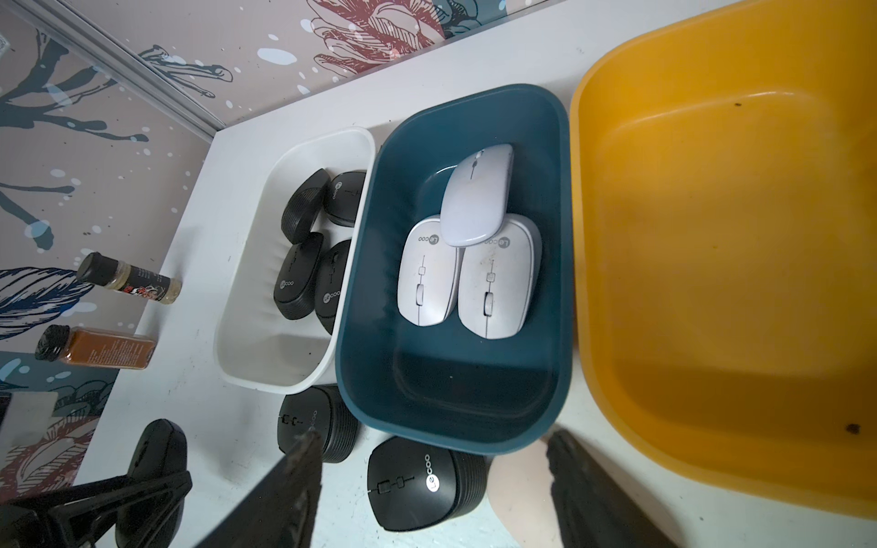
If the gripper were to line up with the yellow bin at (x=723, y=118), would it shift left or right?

Going by the photo, right.

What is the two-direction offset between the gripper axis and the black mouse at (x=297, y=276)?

It's 0.153 m to the left and 0.066 m down.

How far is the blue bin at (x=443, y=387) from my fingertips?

0.163 m from the fingertips.

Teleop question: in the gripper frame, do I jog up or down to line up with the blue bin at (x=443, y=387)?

In the tool frame, pointing straight at the blue bin at (x=443, y=387) requires the gripper to move down.

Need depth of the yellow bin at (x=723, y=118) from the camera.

Depth: 0.226 m.

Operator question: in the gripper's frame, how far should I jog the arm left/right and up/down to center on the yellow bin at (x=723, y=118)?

In the end effector's frame, pointing the fingers straight at the yellow bin at (x=723, y=118) calls for a shift of 0.210 m to the right and 0.080 m up.

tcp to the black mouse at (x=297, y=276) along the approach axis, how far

0.231 m more.

